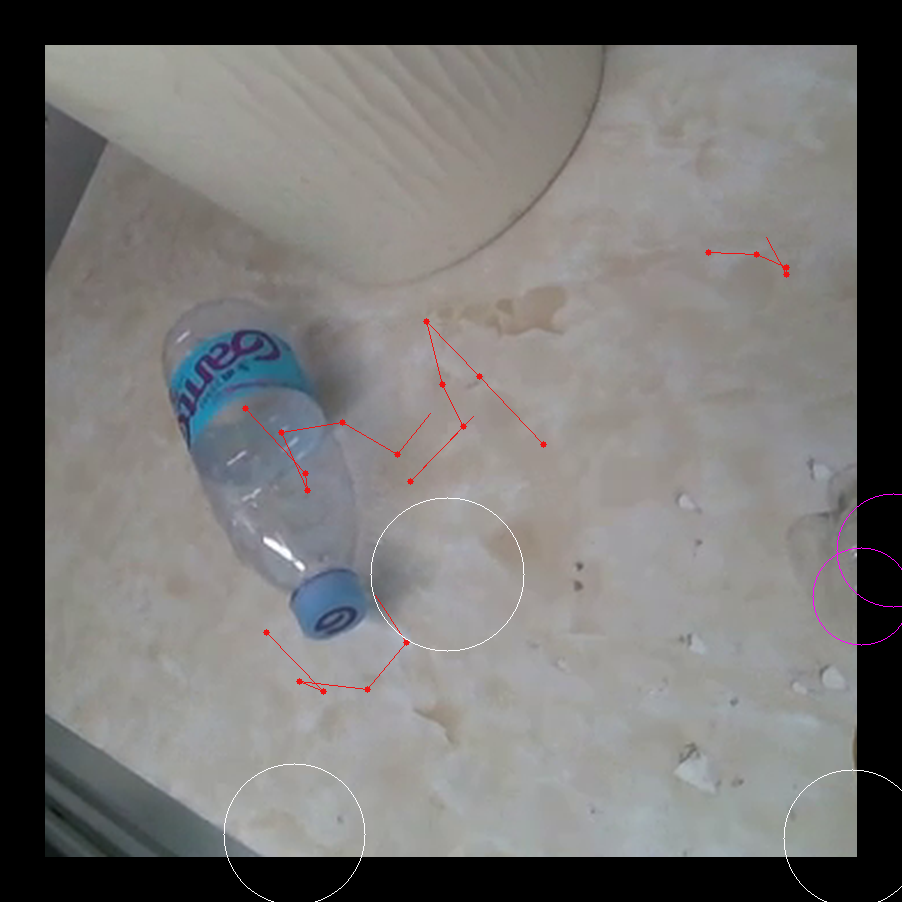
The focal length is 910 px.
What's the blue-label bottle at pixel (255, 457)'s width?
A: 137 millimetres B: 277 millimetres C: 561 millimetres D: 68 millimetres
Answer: D: 68 millimetres
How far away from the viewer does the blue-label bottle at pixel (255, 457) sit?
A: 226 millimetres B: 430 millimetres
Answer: B: 430 millimetres
